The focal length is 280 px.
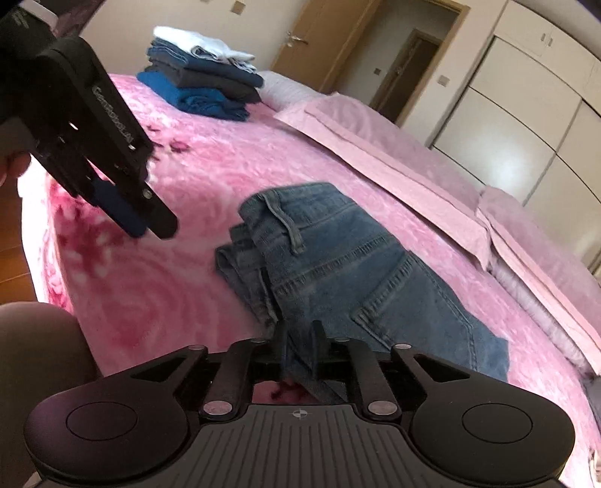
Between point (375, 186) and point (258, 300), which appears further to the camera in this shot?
point (375, 186)

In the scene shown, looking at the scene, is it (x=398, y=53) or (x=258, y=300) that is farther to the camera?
(x=398, y=53)

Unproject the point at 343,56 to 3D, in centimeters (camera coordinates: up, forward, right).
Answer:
(188.0, 205.7, 39.3)

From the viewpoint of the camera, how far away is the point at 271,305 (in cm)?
16.4

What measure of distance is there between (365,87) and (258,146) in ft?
10.984

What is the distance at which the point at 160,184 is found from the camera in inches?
10.47

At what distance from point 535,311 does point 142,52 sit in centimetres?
218.6

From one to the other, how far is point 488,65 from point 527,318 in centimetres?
215.9

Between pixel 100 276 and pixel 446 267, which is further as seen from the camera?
pixel 446 267

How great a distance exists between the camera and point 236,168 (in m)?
0.403

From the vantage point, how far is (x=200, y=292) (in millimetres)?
190

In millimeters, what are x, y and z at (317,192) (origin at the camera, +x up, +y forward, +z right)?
(56, 224, 14)

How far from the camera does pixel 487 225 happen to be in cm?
63.5

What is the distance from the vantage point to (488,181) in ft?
5.816

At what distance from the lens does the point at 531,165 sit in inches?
59.75

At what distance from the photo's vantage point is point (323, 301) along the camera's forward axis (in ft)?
0.550

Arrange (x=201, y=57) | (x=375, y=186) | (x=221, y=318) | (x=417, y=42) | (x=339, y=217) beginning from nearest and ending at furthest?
1. (x=221, y=318)
2. (x=339, y=217)
3. (x=201, y=57)
4. (x=375, y=186)
5. (x=417, y=42)

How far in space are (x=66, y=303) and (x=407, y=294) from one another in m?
0.252

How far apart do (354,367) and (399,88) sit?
3773 mm

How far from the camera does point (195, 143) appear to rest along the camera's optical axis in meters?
0.409

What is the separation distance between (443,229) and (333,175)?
1.068 ft

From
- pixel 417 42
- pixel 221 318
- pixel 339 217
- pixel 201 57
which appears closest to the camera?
pixel 221 318

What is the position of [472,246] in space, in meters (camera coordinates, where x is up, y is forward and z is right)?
(0.037, 0.642, 0.453)
